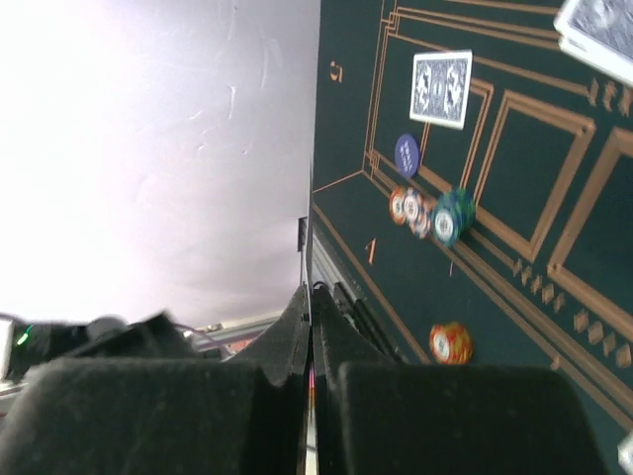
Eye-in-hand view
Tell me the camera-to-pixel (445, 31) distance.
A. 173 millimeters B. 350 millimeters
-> B
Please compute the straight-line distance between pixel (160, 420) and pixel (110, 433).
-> 4 millimeters
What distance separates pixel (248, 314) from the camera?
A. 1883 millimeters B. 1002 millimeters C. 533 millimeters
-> B
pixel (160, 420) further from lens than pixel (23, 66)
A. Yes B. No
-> B
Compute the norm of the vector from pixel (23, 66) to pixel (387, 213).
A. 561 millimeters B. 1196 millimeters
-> A
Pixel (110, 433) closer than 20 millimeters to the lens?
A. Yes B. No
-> B
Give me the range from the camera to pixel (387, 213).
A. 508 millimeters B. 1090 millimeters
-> A
